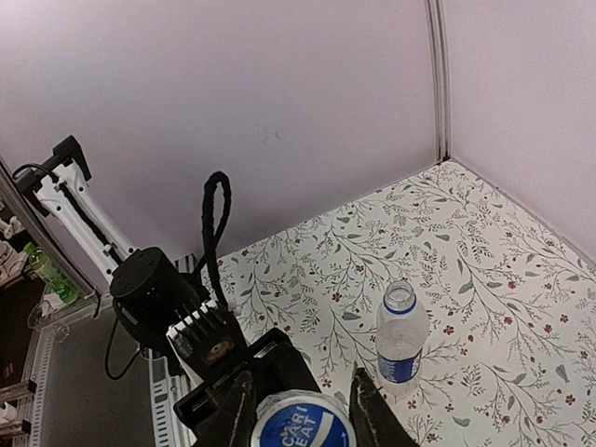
depth to the surface at (395, 32) = 60.4 centimetres
the surface at (303, 287) distance to camera = 59.6 centimetres
range to the surface at (110, 23) = 42.2 centimetres
the surface at (101, 311) to the surface at (110, 23) dist = 64.9 centimetres
range to the surface at (431, 154) = 83.5 centimetres
the surface at (522, 404) depth (from camera) = 31.9 centimetres
